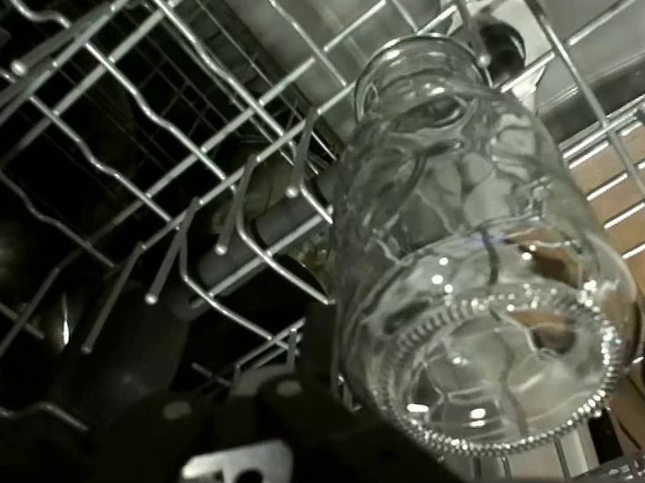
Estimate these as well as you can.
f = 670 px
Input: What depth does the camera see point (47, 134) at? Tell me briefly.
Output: Relative to the camera, point (47, 134) sits at a depth of 349 mm.
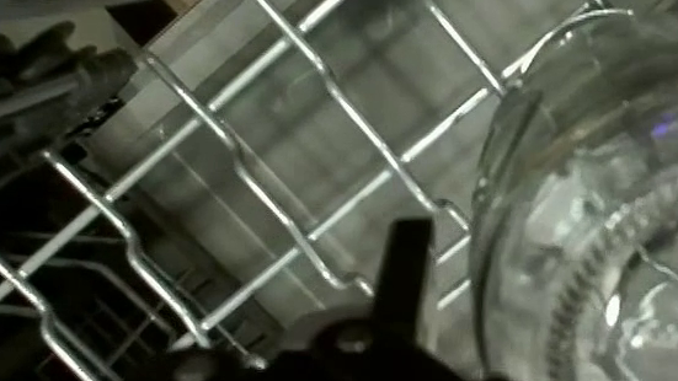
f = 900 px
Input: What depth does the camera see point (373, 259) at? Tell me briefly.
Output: Relative to the camera, point (373, 259) sits at a depth of 758 mm.
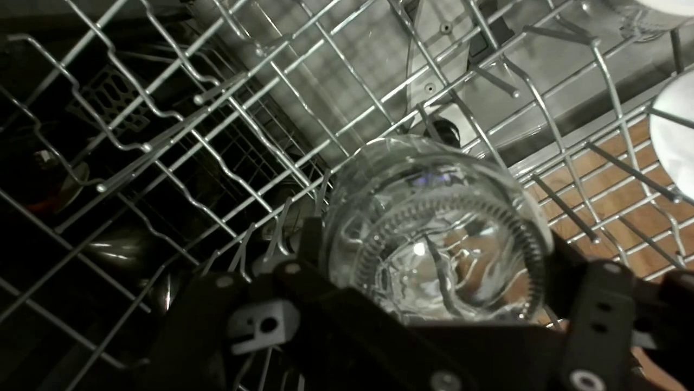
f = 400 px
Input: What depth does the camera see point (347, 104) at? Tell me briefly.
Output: Relative to the camera, point (347, 104) sits at a depth of 708 mm.
